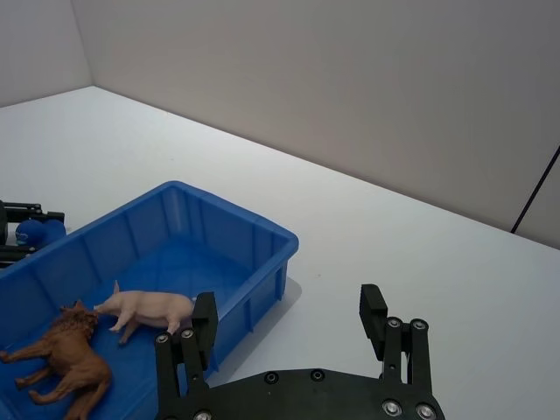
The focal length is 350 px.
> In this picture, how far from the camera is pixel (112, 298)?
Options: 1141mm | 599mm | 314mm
314mm
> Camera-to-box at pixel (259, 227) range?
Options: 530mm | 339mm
339mm
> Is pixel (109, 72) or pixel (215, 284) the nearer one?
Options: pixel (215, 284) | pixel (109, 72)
pixel (215, 284)
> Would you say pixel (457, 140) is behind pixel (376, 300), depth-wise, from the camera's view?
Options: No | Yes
Yes
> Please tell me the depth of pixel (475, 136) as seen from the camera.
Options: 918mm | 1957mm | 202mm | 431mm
431mm
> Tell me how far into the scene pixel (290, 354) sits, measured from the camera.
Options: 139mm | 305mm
305mm
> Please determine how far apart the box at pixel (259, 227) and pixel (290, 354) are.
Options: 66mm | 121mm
121mm
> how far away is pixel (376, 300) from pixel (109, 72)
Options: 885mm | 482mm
885mm
